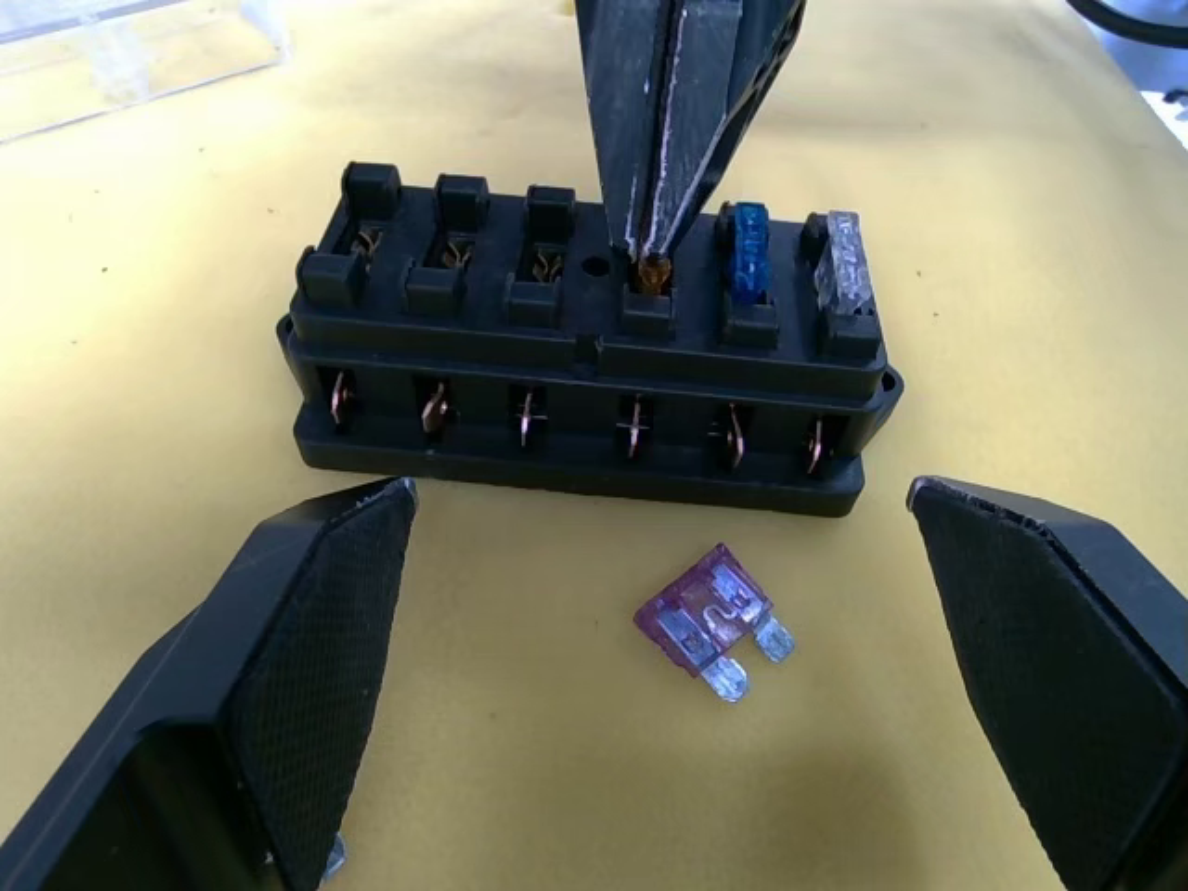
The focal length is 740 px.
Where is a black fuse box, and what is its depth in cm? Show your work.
Location: (468, 335)
Edges: (290, 310), (889, 368)
Size in the image = sqrt((889 - 290)^2 + (368 - 310)^2) = 602 px
Actual size ≈ 9.0 cm
Depth = focal length * actual size / size in the image = 740 * 9.0 / 602 = 11.1 cm
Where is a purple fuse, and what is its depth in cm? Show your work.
Location: (715, 604)
Edges: (677, 663), (762, 592)
Size in the image = sqrt((762 - 677)^2 + (663 - 592)^2) = 111 px
Actual size ≈ 1.8 cm
Depth = focal length * actual size / size in the image = 740 * 1.8 / 111 = 12.0 cm
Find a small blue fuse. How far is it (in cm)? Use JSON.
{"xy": [748, 270], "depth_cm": 10.9}
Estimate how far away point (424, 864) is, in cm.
9.1
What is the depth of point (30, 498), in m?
0.120
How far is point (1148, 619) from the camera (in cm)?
6.2
